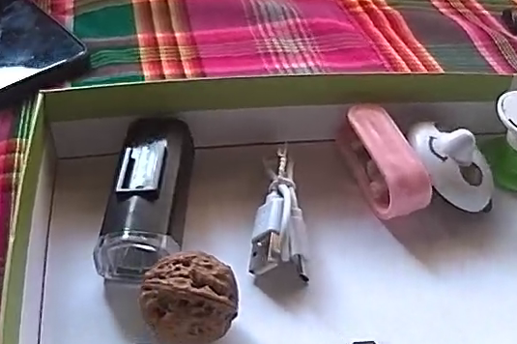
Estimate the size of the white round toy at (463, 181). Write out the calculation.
Real size ≈ 4.0 cm
Endpoints: (435, 124), (479, 214)
Apparent size = √((479 − 435)² + (214 − 124)²) = 100 px
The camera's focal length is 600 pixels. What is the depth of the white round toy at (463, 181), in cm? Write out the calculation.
Depth = focal length × real size / apparent size = 600 × 4.0 / 100 = 24.0 cm
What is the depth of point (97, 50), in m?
0.302
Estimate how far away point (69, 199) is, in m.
0.226
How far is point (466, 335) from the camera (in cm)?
19.4
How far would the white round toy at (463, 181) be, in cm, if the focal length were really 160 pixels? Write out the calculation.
Depth = focal length × real size / apparent size = 160 × 4.0 / 100 = 6.4 cm
